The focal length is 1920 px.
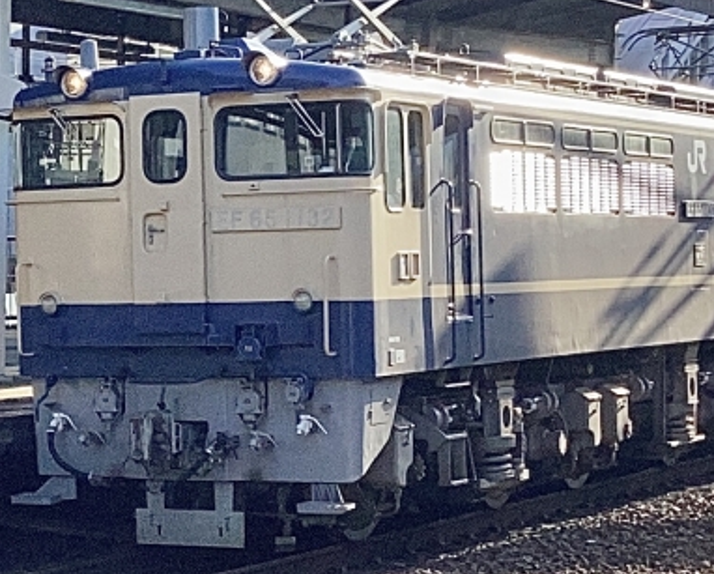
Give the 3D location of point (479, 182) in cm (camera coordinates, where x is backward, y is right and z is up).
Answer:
(-1438, 92, 79)

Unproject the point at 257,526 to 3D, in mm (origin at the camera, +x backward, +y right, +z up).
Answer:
(-15147, -782, -1875)

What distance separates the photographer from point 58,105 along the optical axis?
14327 millimetres

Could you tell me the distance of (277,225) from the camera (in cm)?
1343

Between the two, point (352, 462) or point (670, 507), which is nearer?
point (352, 462)

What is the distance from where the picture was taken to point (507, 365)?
15.3m

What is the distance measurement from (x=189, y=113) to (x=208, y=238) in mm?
906

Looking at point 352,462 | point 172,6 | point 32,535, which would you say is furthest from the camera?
point 172,6

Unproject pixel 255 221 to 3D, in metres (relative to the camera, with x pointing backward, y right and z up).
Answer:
(-13.50, -0.71, 0.46)

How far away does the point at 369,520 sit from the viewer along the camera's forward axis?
46.3 ft

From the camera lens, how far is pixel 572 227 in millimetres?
15678

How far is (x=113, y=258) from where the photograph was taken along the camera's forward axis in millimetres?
13986

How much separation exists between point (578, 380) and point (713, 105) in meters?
3.78

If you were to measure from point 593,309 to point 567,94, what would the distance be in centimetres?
181

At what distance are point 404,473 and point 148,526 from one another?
1.85 meters

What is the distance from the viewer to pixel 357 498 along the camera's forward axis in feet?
45.5

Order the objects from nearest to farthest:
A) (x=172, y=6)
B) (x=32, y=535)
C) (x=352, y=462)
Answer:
(x=352, y=462)
(x=32, y=535)
(x=172, y=6)

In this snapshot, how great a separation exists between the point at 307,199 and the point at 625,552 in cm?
361

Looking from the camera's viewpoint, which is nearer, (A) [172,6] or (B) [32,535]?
(B) [32,535]

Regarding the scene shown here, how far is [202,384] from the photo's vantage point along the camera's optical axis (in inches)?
533

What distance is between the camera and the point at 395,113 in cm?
1347

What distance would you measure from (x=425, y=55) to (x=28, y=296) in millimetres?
3435

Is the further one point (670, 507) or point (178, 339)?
point (670, 507)
